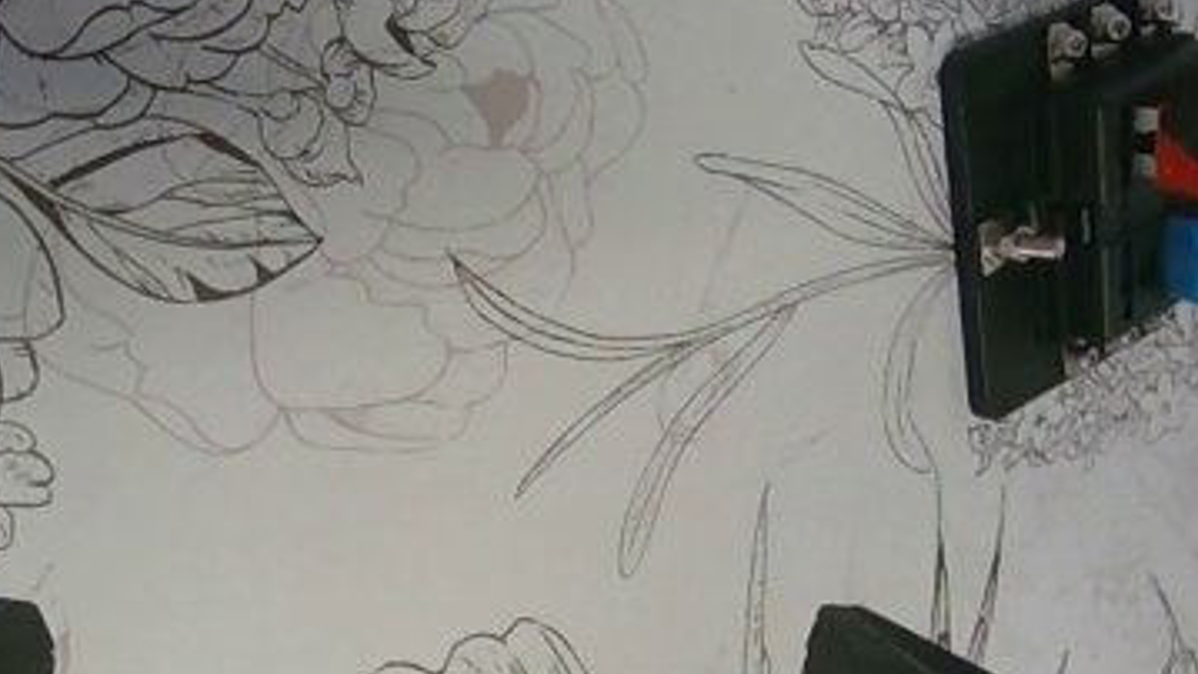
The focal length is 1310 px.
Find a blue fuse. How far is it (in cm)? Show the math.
Pixel: (1189, 235)
Endpoints: (1189, 218), (1189, 301)
Size in pixels = 301 - 218 = 83 px
Physical size ≈ 1.9 cm
Distance from the camera = focal length * physical size / size in pixels = 1310 * 1.9 / 83 = 30.0 cm
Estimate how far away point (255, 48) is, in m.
0.202
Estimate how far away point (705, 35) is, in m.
0.243
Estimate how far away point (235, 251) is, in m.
0.209
